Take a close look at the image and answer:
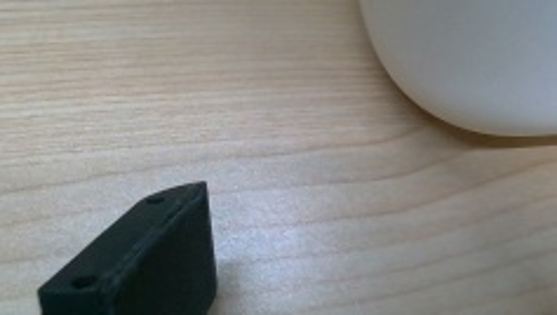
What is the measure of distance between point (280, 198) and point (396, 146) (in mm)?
30

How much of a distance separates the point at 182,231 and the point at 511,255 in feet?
0.231

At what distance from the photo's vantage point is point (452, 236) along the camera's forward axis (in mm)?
108

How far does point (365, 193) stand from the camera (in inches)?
4.52

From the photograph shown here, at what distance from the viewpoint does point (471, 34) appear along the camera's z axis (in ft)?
0.289

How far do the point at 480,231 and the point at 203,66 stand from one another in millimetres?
80

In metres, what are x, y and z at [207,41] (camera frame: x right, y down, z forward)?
(-0.018, -0.031, 0.141)

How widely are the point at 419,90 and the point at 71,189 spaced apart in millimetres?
80

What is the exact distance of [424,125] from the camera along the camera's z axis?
0.123 metres

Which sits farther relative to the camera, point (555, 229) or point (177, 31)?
point (177, 31)

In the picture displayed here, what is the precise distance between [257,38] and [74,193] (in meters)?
0.060

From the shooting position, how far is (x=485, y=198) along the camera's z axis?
0.368 ft

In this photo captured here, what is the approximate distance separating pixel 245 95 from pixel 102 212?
0.043 meters

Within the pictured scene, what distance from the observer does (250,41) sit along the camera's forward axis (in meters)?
0.140

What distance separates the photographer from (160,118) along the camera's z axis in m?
0.128

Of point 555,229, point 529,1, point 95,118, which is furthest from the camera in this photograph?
point 95,118

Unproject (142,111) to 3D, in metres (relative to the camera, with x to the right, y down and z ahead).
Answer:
(-0.032, -0.011, 0.130)

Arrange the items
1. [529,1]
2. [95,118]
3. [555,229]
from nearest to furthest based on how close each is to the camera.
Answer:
[529,1]
[555,229]
[95,118]

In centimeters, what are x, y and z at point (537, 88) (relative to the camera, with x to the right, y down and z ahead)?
(5.0, -1.4, 9.4)

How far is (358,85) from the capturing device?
0.429 feet

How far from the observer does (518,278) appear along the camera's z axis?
10.2 centimetres

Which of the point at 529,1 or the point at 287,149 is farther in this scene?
the point at 287,149

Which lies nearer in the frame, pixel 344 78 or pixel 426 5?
pixel 426 5
